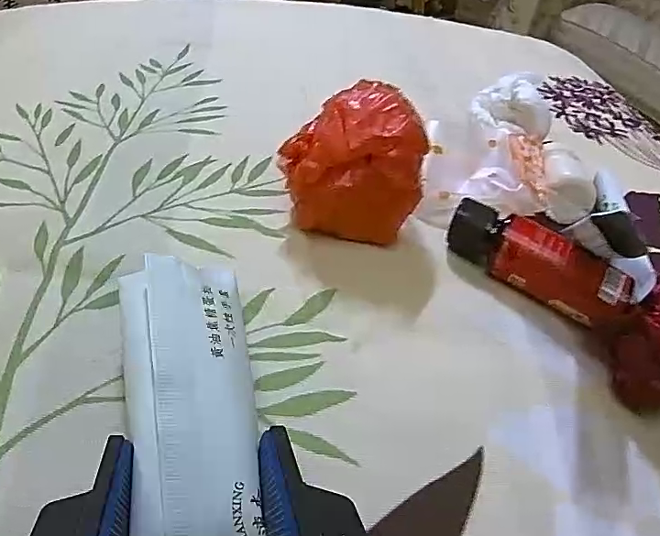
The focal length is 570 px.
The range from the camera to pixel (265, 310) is 17.1 cm.
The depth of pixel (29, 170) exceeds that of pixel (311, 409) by 5.8 cm.
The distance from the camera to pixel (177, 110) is 25.6 cm.
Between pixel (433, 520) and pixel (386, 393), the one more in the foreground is pixel (433, 520).
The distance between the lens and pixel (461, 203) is 20.0 cm.
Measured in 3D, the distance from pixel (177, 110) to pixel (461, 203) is 14.2 cm.
